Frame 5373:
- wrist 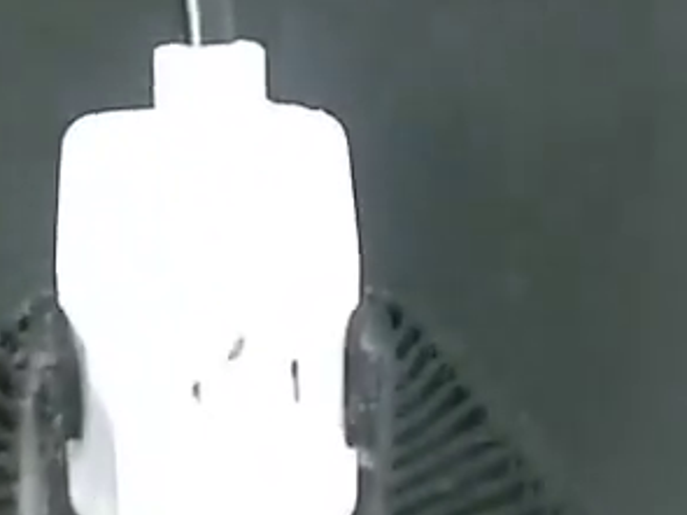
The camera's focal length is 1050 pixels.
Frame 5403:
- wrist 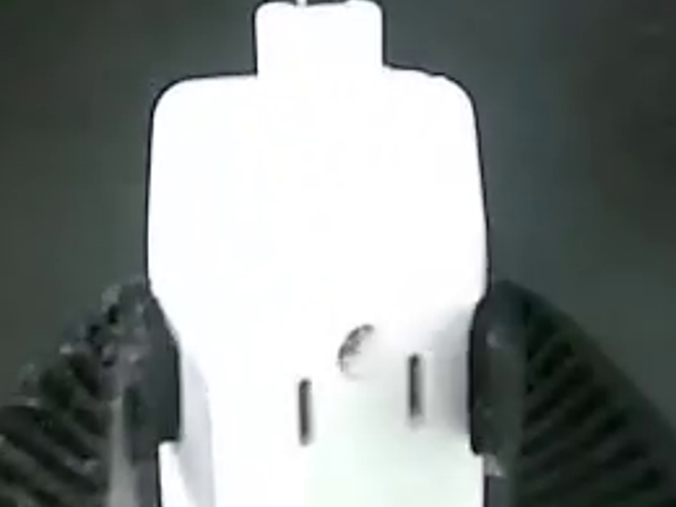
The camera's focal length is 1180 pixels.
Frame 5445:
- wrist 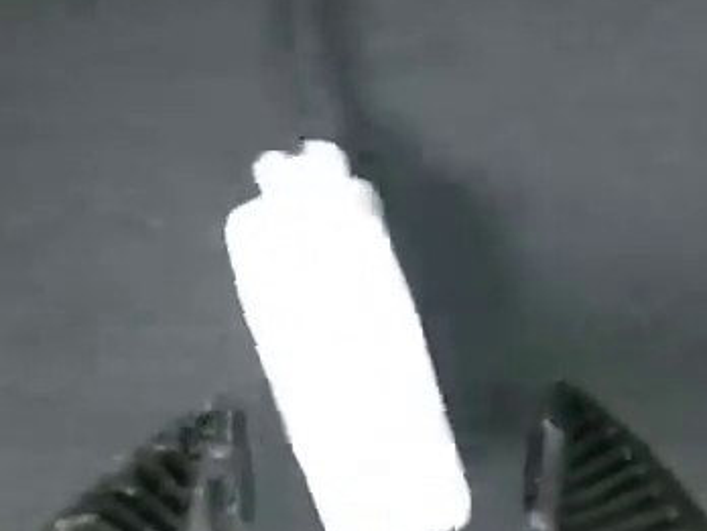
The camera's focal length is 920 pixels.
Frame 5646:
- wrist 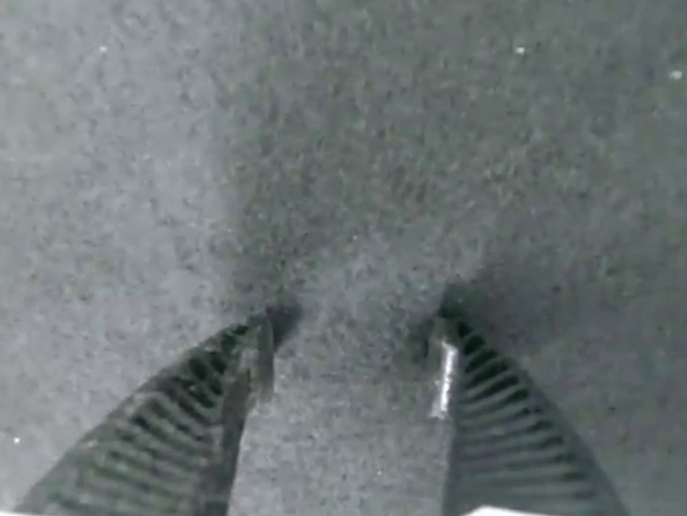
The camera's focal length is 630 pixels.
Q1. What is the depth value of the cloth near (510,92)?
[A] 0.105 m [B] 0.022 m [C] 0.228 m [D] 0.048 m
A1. [A]

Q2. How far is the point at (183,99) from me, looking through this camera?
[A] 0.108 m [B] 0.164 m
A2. [A]

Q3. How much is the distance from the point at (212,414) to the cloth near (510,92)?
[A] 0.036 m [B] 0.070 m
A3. [B]

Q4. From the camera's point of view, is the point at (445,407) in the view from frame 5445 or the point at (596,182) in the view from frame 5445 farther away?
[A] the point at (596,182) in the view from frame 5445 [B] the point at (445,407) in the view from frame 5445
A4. [B]

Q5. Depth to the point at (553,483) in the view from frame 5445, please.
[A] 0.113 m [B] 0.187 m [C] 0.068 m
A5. [A]

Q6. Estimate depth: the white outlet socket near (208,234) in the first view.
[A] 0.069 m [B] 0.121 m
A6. [B]

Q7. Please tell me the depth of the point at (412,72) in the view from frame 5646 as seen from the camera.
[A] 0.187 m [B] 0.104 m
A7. [B]

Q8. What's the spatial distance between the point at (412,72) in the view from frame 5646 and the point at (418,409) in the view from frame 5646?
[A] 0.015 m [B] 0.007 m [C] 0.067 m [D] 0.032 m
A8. [C]

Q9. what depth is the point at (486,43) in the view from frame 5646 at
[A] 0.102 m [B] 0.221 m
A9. [A]

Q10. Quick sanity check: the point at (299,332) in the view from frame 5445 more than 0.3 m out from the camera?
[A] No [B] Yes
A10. [A]

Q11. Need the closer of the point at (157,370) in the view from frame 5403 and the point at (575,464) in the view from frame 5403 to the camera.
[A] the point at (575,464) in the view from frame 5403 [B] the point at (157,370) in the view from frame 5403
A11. [A]

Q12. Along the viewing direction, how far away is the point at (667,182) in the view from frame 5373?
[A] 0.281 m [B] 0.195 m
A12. [A]

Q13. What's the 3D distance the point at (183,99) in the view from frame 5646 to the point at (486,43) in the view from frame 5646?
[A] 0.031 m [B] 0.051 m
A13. [B]

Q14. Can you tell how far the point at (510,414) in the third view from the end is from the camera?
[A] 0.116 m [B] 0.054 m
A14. [A]

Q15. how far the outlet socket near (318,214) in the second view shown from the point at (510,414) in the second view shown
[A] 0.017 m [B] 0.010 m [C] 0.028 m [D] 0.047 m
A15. [C]

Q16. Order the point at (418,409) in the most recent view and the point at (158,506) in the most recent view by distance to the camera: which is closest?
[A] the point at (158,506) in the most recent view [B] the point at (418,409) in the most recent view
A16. [A]

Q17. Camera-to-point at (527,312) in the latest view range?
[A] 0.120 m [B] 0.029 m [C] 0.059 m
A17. [A]

